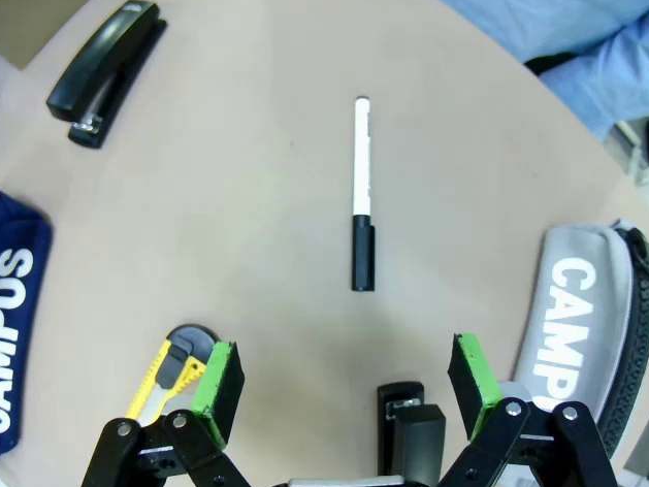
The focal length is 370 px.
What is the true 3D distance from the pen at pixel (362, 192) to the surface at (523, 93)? about 185 mm
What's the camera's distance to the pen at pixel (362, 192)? about 255 mm
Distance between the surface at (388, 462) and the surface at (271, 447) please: about 81 mm
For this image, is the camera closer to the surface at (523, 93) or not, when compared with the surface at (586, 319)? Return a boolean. false
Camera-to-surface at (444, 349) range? about 250 mm
